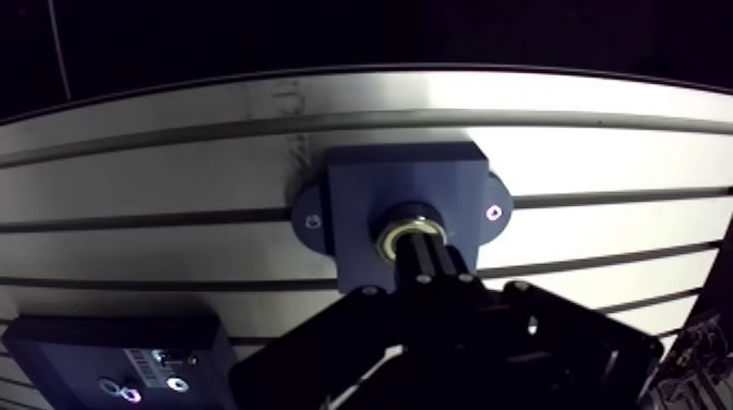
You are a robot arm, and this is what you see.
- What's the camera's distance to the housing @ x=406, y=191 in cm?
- From the viewpoint of this photo, the housing @ x=406, y=191 is 19.3 cm away.
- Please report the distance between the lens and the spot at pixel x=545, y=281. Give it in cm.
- From the lens, the spot at pixel x=545, y=281 is about 25.5 cm away.
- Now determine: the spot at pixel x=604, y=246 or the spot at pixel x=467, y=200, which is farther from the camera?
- Between the spot at pixel x=467, y=200 and the spot at pixel x=604, y=246, the one that lies farther from the camera is the spot at pixel x=604, y=246.
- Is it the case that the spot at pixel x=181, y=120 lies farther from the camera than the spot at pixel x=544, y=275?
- nope
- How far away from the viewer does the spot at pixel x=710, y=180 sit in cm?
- The spot at pixel x=710, y=180 sits 21.8 cm from the camera.
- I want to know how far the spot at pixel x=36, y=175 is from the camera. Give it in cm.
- The distance from the camera to the spot at pixel x=36, y=175 comes out to 21.0 cm.
